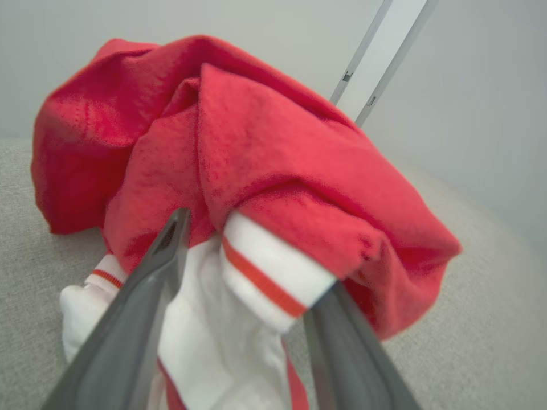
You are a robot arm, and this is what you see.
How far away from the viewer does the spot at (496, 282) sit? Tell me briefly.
Around 0.353m.
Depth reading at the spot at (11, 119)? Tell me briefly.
Roughly 0.403m.
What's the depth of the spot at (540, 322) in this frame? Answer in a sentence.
It's 0.317m away.
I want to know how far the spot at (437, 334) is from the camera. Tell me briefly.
Estimated at 0.227m.
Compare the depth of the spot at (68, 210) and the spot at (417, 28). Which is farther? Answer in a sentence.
It would be the spot at (417, 28).
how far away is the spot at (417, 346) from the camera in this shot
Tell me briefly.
Roughly 0.205m.
